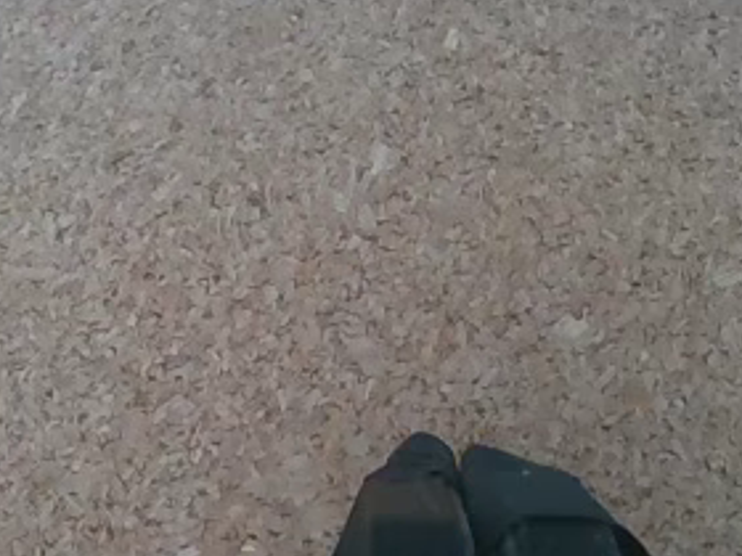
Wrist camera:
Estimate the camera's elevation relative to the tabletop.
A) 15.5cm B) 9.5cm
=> B) 9.5cm
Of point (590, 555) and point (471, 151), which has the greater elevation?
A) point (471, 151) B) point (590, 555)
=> B) point (590, 555)
